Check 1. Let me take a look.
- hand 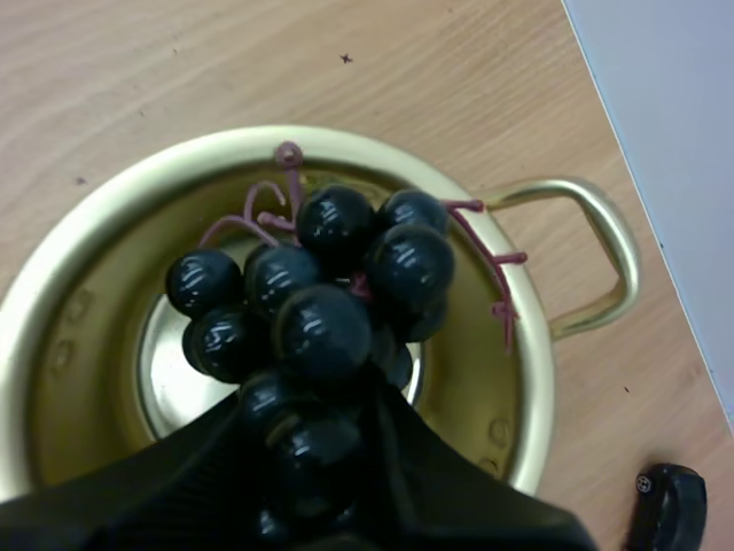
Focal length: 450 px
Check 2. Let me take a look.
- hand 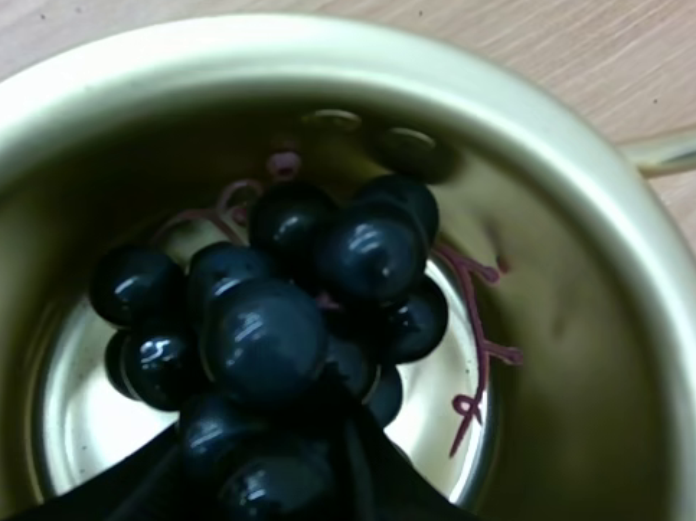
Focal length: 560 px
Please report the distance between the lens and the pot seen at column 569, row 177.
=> 9.0 cm
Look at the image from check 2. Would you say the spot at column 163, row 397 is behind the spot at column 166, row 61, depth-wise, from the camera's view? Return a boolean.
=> true
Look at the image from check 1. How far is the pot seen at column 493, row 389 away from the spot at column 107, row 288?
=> 13.1 cm
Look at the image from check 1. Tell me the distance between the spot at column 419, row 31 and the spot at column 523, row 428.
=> 17.8 cm
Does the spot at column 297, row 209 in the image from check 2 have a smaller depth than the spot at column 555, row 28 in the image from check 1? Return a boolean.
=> true
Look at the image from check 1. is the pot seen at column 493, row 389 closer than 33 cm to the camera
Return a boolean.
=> true
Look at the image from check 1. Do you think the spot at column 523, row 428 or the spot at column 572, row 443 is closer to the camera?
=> the spot at column 523, row 428
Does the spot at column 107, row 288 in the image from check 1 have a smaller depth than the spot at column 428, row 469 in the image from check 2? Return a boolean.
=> true
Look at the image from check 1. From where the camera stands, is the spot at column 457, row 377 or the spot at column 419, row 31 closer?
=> the spot at column 457, row 377
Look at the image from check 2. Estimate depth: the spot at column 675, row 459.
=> 10.2 cm
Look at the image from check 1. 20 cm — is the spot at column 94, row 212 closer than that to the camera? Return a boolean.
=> true
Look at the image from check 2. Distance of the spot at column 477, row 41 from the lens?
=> 16.1 cm
